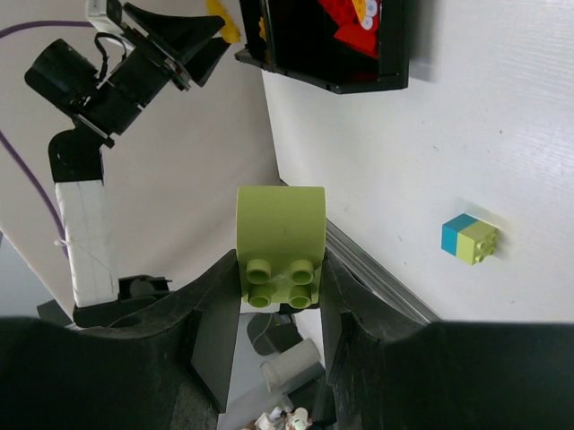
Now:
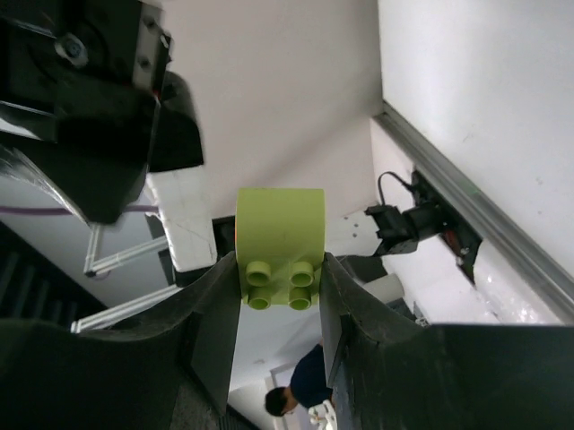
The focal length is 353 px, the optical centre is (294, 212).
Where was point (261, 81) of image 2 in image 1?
[167, 165]
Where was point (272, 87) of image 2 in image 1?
[177, 170]
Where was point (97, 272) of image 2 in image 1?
out of view
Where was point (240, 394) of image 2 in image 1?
out of view
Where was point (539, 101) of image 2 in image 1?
[388, 178]
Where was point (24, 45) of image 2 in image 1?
moved
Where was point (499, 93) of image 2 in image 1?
[362, 173]
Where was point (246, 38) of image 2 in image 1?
[151, 128]
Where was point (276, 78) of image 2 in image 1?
[181, 162]
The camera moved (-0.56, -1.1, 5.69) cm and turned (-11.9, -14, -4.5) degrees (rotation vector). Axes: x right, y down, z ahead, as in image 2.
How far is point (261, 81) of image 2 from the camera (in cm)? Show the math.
In image 1: (167, 165)
Lens distortion: small
Corrected for the turn = (167, 165) rotated by (11.9, 14, 4.5) degrees = (261, 85)
Parallax in y = 85 - 81 = 4 px, too small to triangulate
Estimated depth ~ 68.5 cm
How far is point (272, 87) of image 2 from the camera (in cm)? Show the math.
In image 1: (177, 170)
Lens distortion: small
Corrected for the turn = (177, 170) rotated by (11.9, 14, 4.5) degrees = (271, 90)
Parallax in y = 90 - 87 = 3 px, too small to triangulate
Estimated depth ~ 69.9 cm
